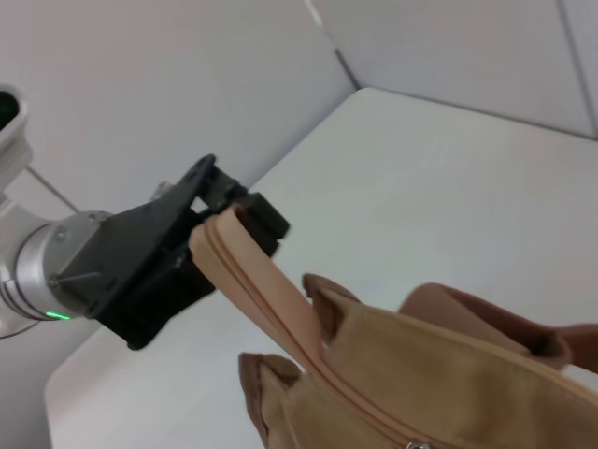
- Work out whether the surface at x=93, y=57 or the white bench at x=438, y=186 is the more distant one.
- The surface at x=93, y=57
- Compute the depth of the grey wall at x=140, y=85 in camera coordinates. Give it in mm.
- 722 millimetres
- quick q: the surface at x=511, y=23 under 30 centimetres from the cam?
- Nope
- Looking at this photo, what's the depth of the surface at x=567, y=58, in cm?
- 46.9 centimetres
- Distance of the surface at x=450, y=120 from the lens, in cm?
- 65.3 centimetres
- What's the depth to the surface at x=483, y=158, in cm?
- 58.0 centimetres
